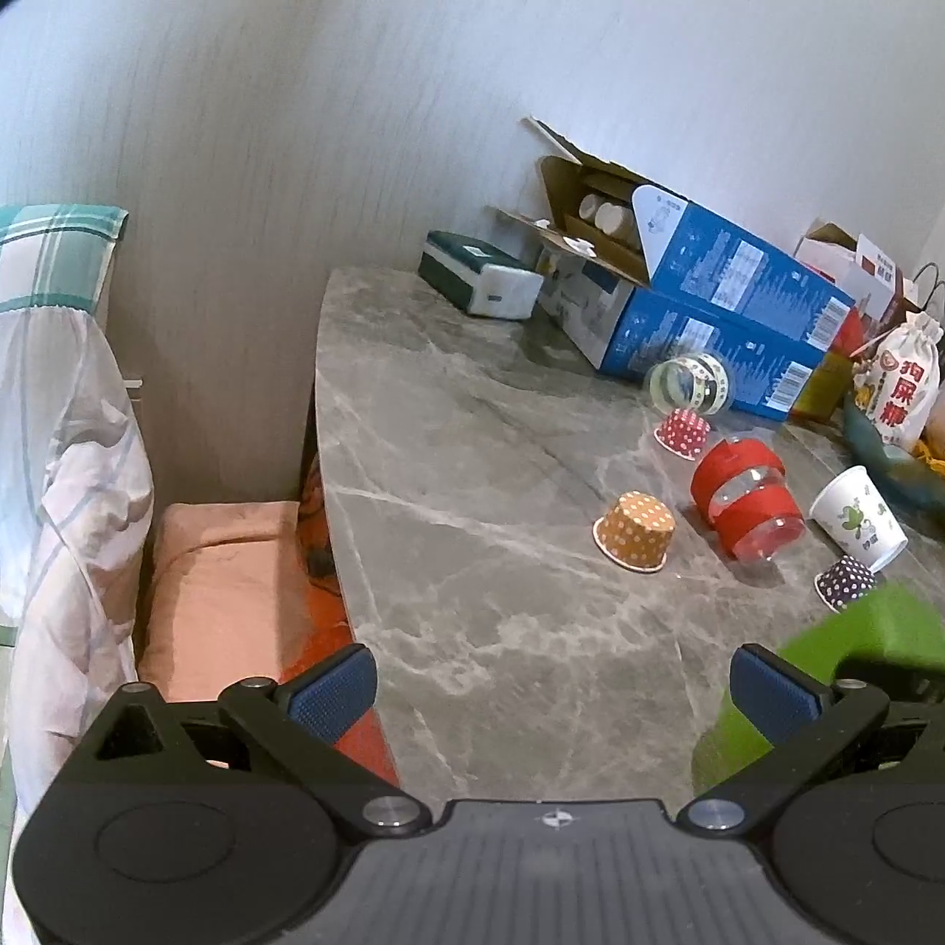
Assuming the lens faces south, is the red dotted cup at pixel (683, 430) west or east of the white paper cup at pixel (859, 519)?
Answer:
east
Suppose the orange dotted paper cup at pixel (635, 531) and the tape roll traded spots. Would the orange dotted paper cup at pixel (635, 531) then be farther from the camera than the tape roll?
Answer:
yes
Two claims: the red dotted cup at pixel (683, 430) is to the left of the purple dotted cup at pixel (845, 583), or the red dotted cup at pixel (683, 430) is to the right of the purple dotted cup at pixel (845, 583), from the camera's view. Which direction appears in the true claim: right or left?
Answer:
left
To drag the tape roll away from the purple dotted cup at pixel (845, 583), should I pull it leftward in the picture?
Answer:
yes
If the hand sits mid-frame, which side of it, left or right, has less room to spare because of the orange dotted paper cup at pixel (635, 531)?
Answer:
right
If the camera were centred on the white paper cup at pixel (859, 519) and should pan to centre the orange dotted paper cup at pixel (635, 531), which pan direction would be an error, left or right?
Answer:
right
